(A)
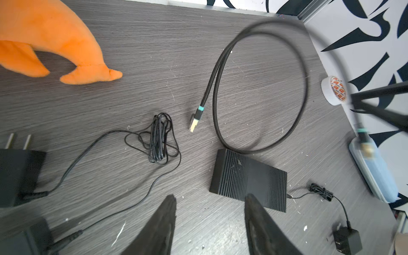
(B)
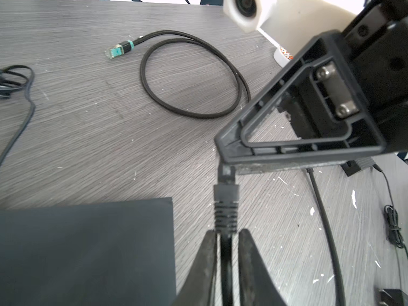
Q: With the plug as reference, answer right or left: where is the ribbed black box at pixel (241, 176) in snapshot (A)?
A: Left
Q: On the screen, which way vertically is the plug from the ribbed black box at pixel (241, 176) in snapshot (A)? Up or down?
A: Down
